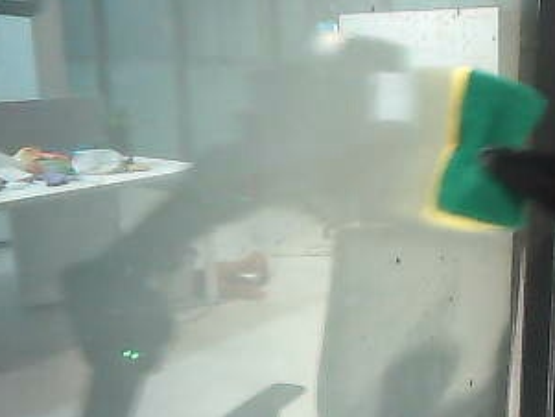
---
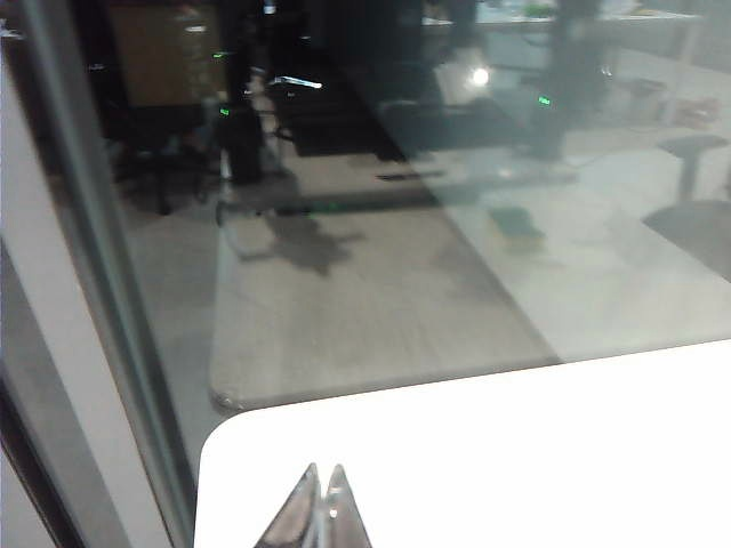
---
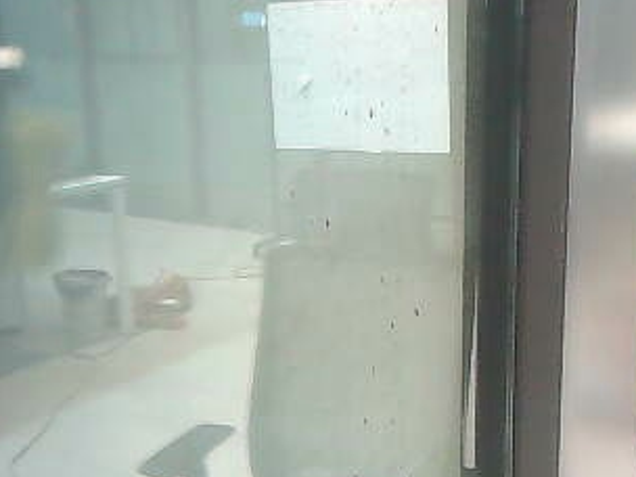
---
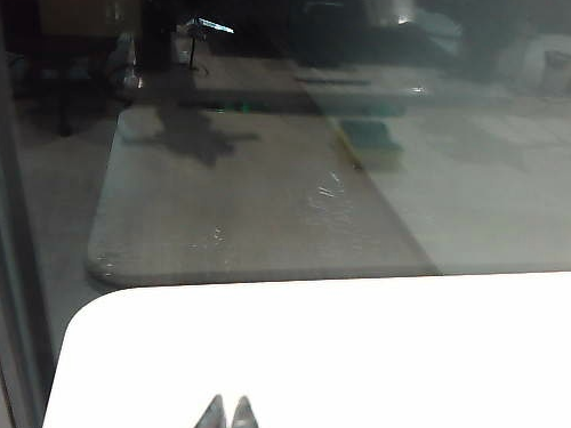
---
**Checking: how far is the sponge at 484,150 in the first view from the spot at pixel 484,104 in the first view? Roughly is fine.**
around 3 cm

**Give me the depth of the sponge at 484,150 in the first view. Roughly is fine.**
around 58 cm

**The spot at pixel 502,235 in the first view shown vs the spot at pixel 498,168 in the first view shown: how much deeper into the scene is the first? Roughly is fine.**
around 20 cm

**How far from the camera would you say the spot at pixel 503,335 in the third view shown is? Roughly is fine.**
around 79 cm

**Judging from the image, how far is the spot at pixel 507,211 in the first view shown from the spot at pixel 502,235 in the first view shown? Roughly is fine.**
around 19 cm

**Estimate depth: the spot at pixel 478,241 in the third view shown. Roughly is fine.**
around 79 cm

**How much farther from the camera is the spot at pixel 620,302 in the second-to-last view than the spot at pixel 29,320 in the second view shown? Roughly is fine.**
47 cm

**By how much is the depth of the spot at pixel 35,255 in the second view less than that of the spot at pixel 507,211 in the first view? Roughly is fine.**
24 cm

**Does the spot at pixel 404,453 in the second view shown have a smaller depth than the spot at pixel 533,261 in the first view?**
yes

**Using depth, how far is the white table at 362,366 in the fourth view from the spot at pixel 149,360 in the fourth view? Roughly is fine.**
around 15 cm

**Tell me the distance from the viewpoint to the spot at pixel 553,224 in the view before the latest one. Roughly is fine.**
around 74 cm

